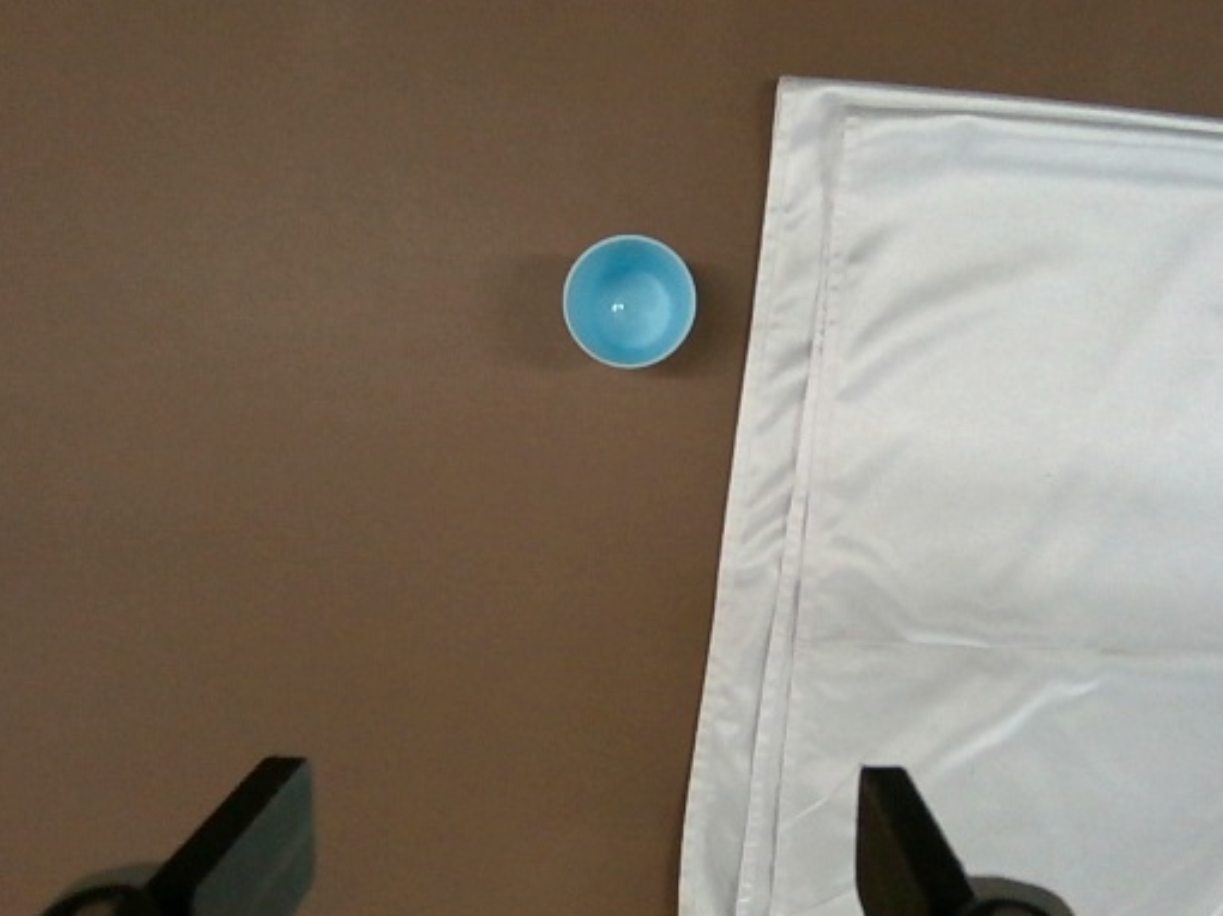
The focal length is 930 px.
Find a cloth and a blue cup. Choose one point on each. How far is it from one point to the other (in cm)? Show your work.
Cloth: pixel (1065, 523), depth ≈ 63.1 cm
Blue cup: pixel (629, 291), depth ≈ 61.5 cm
Offset across the image ≈ 33.5 cm
Depth offset = 63.1 - 61.5 = 1.6 cm
Straight-line distance = √(offset across the image² + depth offset²) = √(33.5² + 1.6²) = 33.5 cm
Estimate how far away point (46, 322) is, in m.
0.623
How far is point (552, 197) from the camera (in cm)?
61.5
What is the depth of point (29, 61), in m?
0.607
